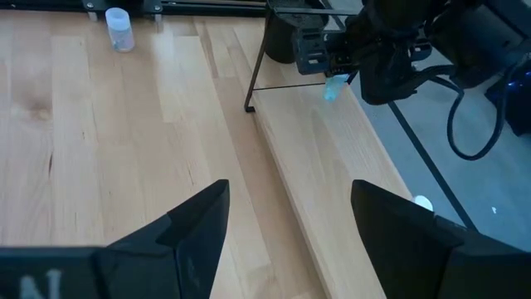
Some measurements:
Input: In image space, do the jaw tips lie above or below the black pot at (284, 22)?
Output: Below.
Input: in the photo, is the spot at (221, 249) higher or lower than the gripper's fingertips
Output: Lower.
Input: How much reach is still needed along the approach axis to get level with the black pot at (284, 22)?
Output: 40.7 centimetres.
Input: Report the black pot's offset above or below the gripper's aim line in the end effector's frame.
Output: Up by 9.6 centimetres.
